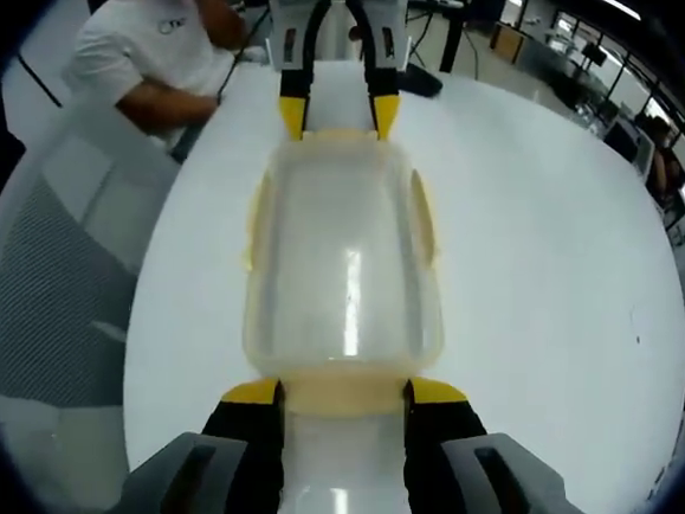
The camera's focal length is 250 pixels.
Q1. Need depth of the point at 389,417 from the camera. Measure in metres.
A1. roughly 0.134 m

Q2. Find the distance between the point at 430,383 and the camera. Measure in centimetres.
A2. roughly 9.7 cm

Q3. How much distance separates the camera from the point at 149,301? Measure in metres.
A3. roughly 0.161 m

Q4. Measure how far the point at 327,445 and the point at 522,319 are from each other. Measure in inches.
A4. roughly 6.8 in

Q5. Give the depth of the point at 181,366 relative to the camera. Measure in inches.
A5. roughly 5.6 in

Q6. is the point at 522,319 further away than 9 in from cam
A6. no

